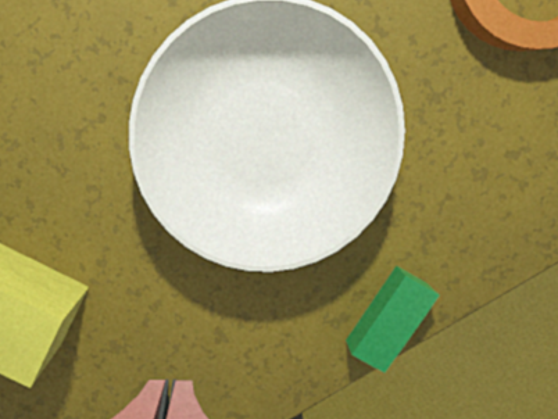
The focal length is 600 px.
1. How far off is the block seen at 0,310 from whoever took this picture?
Approx. 35.0 cm
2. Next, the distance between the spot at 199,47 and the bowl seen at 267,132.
Approx. 7.2 cm
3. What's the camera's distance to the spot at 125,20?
Approx. 38.7 cm
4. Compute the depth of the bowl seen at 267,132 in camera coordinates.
Approx. 40.3 cm
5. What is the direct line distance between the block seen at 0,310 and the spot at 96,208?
Approx. 9.6 cm
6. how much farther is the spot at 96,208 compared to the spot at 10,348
Approx. 5.3 cm
